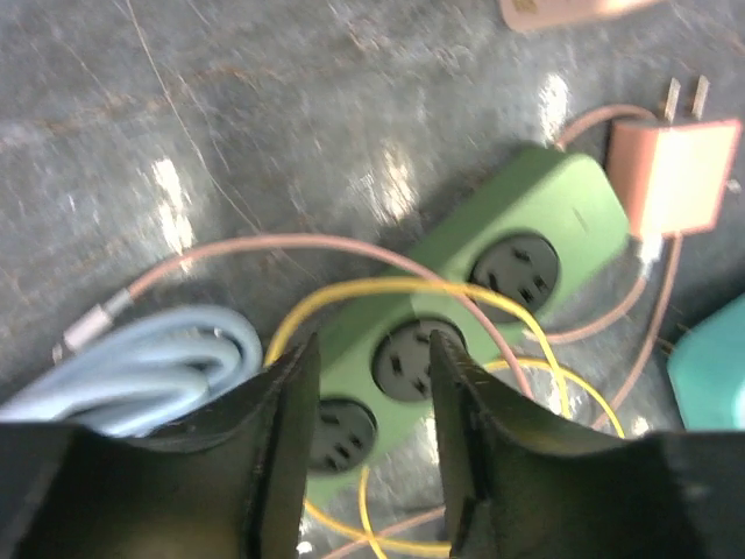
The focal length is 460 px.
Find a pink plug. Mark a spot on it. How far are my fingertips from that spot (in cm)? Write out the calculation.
Where the fingertips would meet: pixel (373, 338), depth ≈ 14.9 cm
Pink plug: pixel (675, 176), depth ≈ 16.9 cm
Forward = object depth - fingertip depth = 16.9 - 14.9 = 2.0 cm
Right of the fingertips ≈ 11.3 cm
Down from the fingertips ≈ -5.8 cm
Total distance = √(forward² + right² + down²) = √(2.0² + 11.3² + (-5.8)²) = 12.9 cm
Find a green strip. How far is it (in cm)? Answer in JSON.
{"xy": [548, 210], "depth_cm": 15.7}
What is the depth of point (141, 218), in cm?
15.3
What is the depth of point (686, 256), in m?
0.225
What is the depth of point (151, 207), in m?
0.152
